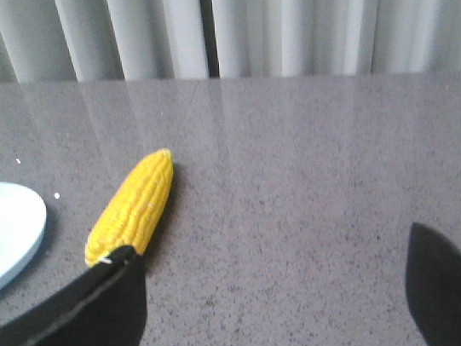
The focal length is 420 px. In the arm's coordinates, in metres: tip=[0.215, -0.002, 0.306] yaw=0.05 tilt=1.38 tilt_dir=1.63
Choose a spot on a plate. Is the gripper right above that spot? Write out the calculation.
Plate: at (23, 213)
Spot straight below the gripper: below the image
Error right in the image ≈ -0.273 m
Error up in the image ≈ 0.258 m
Image right, in the arm's axes = (cos(yaw), sin(yaw)) = (cos(0.05), sin(0.05)) = (0.999, 0.050)
Image up, in the arm's axes = (-sin(yaw), cos(yaw)) = (-0.050, 0.999)
Move = error right * image right + error up * image up = -0.273 * (0.999, 0.050) + 0.258 * (-0.050, 0.999) = (-0.286, 0.244) m
Target = tip + move = (0.215, -0.002) + (-0.286, 0.244) = (-0.071, 0.242) m
Length of the move = sqrt((-0.286)^2 + 0.244^2) = 0.376 m
Lined up (within 0.02 m)? 0.376 >= 0.02, so no
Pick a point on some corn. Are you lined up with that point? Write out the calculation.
Corn: at (128, 222)
Spot straight below the gripper: below the image
Error right in the image ≈ -0.137 m
Error up in the image ≈ 0.197 m
Image right, in the arm's axes = (cos(yaw), sin(yaw)) = (cos(0.05), sin(0.05)) = (0.999, 0.050)
Image up, in the arm's axes = (-sin(yaw), cos(yaw)) = (-0.050, 0.999)
Move = error right * image right + error up * image up = -0.137 * (0.999, 0.050) + 0.197 * (-0.050, 0.999) = (-0.147, 0.190) m
Target = tip + move = (0.215, -0.002) + (-0.147, 0.190) = (0.068, 0.188) m
Length of the move = sqrt((-0.147)^2 + 0.190^2) = 0.240 m
Lined up (within 0.02 m)? 0.240 >= 0.02, so no
